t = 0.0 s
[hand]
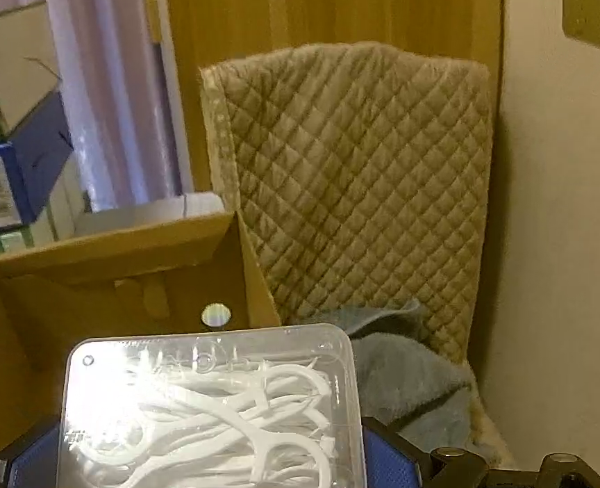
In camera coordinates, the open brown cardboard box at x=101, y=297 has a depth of 40.2 cm.
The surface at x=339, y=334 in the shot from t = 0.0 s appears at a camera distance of 13.2 cm.
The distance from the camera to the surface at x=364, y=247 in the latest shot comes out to 75.3 cm.
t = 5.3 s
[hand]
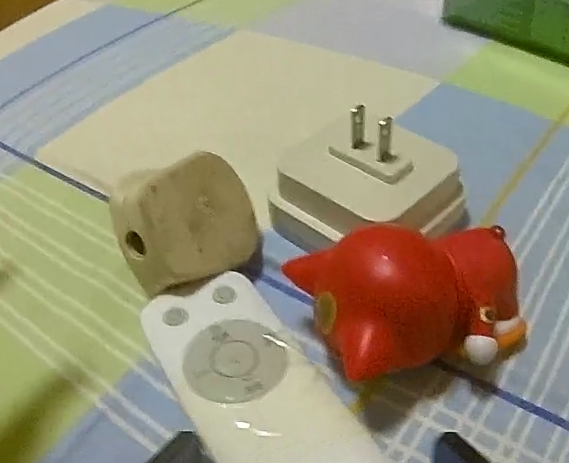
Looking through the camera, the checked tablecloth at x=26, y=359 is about 18.9 cm away.
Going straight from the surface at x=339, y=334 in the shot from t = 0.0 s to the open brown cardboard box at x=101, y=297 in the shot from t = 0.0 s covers 32.1 cm.
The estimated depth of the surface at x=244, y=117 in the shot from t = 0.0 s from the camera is 64.0 cm.
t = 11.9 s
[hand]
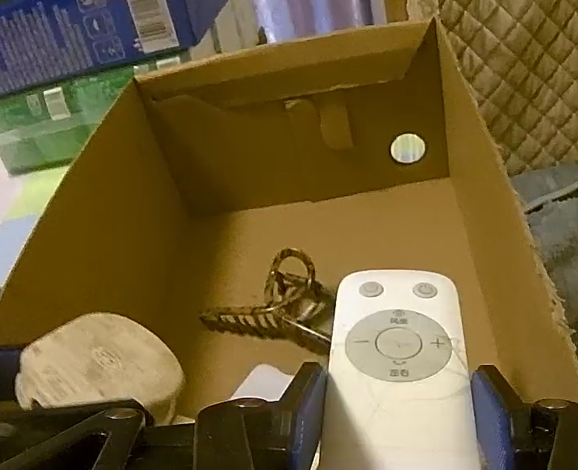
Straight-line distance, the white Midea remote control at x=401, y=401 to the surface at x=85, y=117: 49.9 cm.
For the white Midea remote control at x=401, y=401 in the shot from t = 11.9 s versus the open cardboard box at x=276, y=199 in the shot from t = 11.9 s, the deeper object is the open cardboard box.
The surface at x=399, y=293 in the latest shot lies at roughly 16.0 cm from the camera.
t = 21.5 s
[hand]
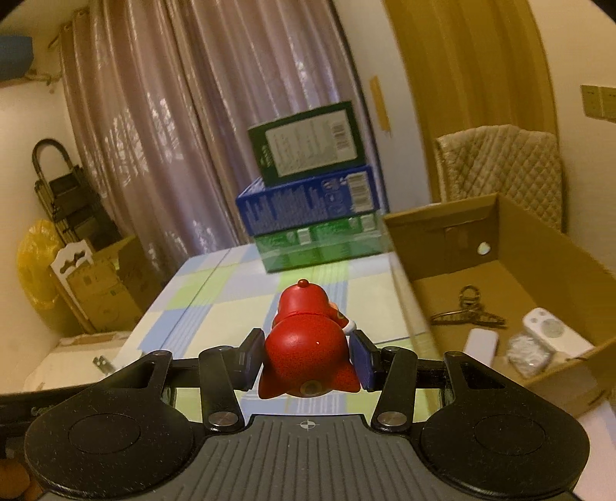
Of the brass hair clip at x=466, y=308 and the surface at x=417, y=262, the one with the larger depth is the surface at x=417, y=262.
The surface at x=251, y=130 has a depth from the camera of 49.2 cm.
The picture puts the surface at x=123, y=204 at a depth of 167.5 cm.
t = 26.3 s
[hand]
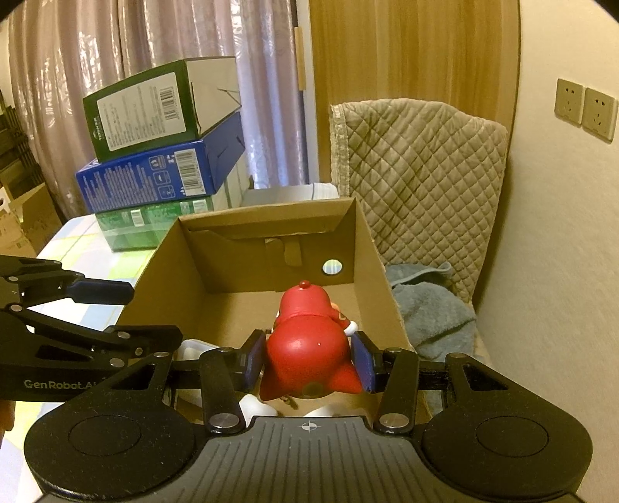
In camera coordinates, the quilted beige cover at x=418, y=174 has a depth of 56.2 cm.
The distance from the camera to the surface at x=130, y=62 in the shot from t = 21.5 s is 118.2 cm.
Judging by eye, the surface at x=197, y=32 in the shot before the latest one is 112.1 cm from the camera.
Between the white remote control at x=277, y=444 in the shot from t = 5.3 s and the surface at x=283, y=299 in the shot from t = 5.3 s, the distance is 6.5 cm.
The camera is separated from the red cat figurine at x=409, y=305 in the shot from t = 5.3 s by 15.5 cm.
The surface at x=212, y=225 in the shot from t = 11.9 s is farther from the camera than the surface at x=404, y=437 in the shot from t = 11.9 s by 32.2 cm.
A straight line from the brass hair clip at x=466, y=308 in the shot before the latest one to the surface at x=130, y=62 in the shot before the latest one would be 202.5 cm long.
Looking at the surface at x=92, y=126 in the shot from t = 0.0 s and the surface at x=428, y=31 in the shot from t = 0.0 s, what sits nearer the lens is the surface at x=428, y=31 in the shot from t = 0.0 s.
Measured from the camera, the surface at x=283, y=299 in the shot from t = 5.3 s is 20.4 cm away.
